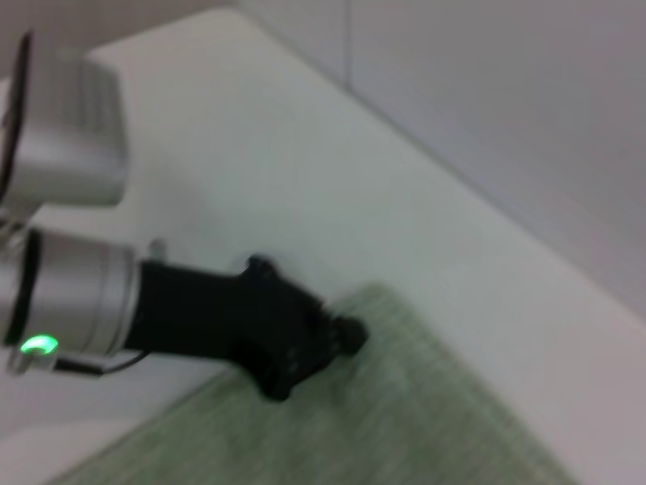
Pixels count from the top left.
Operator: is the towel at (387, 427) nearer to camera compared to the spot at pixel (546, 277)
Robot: Yep.
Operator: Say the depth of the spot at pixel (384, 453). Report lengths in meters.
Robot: 0.347 meters.
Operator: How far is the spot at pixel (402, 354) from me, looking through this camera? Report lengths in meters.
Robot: 0.387 meters.
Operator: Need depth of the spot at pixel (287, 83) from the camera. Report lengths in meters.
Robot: 0.586 meters.
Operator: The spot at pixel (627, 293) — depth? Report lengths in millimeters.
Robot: 416 millimeters.
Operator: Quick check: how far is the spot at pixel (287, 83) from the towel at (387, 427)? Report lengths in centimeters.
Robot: 34.8 centimeters.
